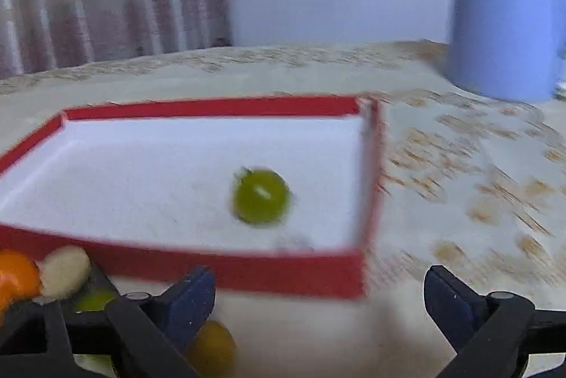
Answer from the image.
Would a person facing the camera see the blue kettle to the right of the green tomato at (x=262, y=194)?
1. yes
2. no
2
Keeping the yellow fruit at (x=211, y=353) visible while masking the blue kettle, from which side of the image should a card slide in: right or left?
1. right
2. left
1
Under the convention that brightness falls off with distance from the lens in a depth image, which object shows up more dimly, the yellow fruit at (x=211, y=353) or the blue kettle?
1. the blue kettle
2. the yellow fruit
1
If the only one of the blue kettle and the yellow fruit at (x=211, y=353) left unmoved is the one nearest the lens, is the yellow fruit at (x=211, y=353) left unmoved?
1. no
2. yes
2
